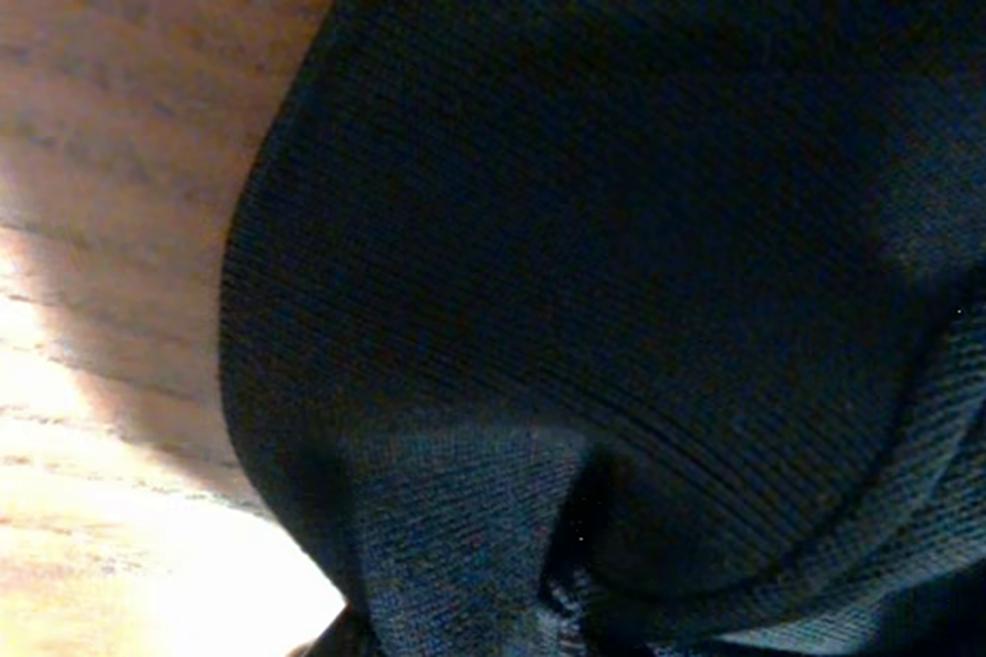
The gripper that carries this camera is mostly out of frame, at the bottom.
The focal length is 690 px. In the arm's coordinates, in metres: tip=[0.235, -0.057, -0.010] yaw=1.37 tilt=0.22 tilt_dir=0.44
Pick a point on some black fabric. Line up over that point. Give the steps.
Black fabric: at (687, 283)
Going straight down, the gripper lands at: (468, 627)
Offset right in the image ≈ 0.020 m
Offset up in the image ≈ 0.053 m
Image right, in the arm's axes = (cos(yaw), sin(yaw)) = (cos(1.37), sin(1.37)) = (0.199, 0.980)
Image up, in the arm's axes = (-sin(yaw), cos(yaw)) = (-0.980, 0.199)
Move = offset right · image right + offset up · image up = 0.020 · (0.199, 0.980) + 0.053 · (-0.980, 0.199) = (-0.048, 0.030) m
Target = tip + move = (0.235, -0.057) + (-0.048, 0.030) = (0.187, -0.027) m
Distance to move = √((-0.048)² + 0.030²) = 0.057 m
Lined up before moving (within 0.02 m)? 0.057 ≥ 0.02, so no
